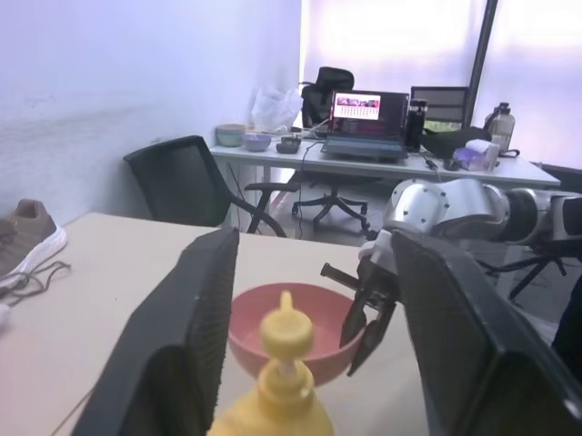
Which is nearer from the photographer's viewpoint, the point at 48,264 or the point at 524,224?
the point at 524,224

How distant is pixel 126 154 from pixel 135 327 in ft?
3.48

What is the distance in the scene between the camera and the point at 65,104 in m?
0.82

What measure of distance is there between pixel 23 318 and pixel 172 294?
24.37 inches

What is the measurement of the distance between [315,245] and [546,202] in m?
0.44

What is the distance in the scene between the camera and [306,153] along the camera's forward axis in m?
1.54

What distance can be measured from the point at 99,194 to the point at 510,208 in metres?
0.93

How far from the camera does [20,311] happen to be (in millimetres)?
553

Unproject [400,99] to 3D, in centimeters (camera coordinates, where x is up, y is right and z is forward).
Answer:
(52.6, 47.8, 156.3)

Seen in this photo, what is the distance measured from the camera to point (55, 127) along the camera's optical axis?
31.58 inches

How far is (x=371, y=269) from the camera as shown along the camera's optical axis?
0.35m

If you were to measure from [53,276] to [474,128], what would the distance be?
1.59 metres

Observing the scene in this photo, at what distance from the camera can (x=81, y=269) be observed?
672 mm

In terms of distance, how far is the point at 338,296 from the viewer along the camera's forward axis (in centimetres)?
39.6

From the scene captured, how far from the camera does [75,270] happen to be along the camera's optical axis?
668mm

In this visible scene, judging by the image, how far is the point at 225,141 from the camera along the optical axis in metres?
1.57

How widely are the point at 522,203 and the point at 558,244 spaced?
0.221ft

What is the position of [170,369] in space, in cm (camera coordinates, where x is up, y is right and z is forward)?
(-2.8, -2.2, 6.6)

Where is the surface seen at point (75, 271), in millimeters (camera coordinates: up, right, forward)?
(-96, -401, 665)

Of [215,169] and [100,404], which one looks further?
[215,169]

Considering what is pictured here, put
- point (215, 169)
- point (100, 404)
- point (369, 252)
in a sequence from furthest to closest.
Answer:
point (215, 169)
point (369, 252)
point (100, 404)

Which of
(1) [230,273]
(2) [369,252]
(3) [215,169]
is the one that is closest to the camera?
(1) [230,273]

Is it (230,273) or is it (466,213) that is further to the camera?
(466,213)
